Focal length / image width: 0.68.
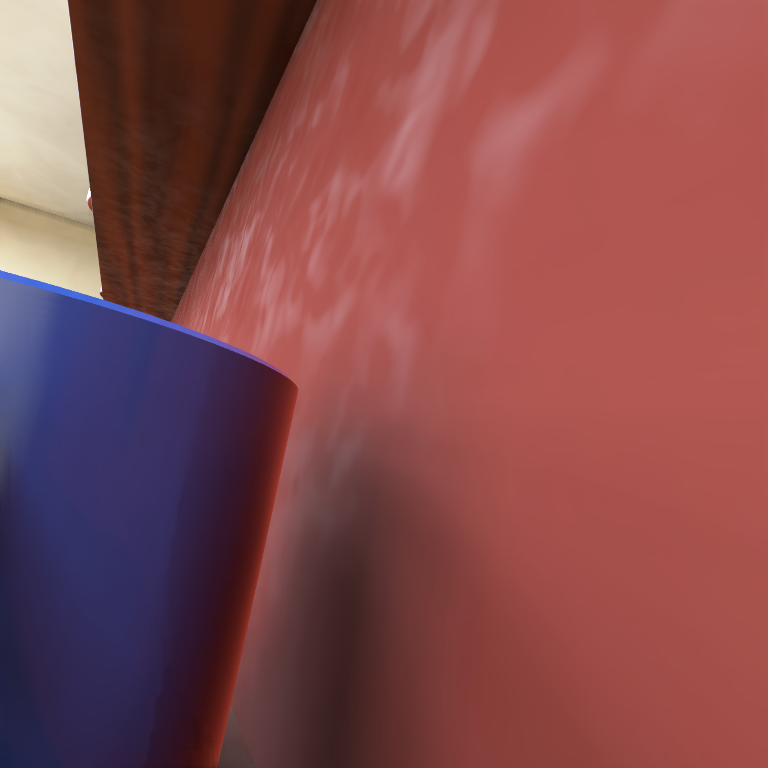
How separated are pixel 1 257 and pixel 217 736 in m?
4.70

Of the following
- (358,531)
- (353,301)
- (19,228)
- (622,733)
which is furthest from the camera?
(19,228)

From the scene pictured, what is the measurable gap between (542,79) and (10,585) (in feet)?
0.41

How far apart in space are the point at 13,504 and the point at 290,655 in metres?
0.11

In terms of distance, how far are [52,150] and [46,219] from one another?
1.09 metres

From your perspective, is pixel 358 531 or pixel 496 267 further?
pixel 358 531

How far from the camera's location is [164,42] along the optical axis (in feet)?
1.56

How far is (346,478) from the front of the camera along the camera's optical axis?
0.495 feet

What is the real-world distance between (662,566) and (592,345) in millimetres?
32

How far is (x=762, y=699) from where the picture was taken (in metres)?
0.05

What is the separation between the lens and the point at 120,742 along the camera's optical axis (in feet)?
0.27

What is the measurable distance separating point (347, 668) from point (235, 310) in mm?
342

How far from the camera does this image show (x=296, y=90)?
1.303ft

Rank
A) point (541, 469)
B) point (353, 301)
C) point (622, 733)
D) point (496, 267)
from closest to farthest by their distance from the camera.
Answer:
point (622, 733)
point (541, 469)
point (496, 267)
point (353, 301)

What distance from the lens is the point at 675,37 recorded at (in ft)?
0.26

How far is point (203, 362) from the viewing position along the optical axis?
0.295ft

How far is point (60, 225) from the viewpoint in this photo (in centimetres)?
399.9

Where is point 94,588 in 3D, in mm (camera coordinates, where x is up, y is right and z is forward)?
(-30, -42, 77)

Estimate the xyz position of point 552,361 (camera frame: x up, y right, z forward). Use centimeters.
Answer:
(0.4, 2.7, 8.7)

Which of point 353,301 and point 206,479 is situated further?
point 353,301

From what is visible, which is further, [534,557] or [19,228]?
[19,228]

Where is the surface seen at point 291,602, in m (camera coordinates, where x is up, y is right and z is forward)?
(-0.069, -0.029, 0.168)

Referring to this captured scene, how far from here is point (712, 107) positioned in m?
0.07
